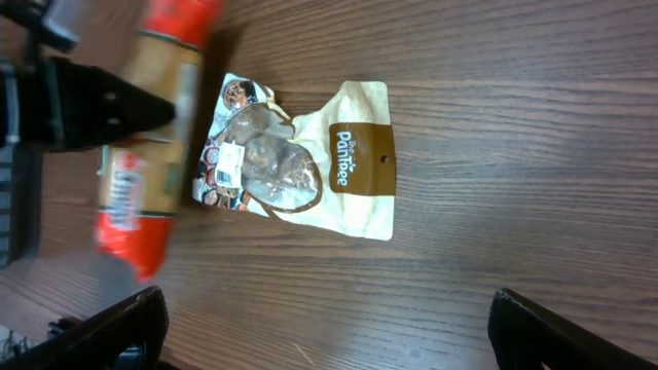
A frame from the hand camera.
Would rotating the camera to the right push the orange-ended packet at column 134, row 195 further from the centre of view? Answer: yes
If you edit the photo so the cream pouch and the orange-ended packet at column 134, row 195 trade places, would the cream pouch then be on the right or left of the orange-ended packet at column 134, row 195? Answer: left
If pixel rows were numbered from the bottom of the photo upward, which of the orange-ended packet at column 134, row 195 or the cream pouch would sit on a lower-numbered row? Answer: the orange-ended packet
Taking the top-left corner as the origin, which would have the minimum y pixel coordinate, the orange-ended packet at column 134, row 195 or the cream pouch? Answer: the cream pouch
